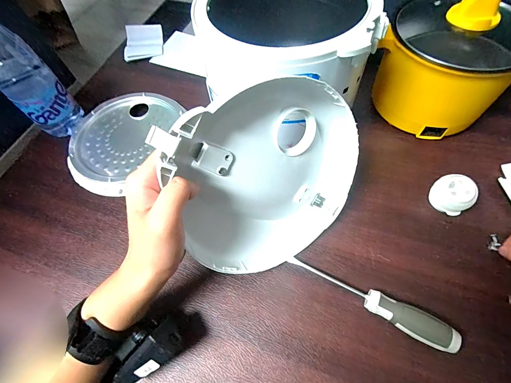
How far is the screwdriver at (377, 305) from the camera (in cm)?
29.4
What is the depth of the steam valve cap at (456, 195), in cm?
34.1
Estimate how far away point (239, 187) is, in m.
0.26
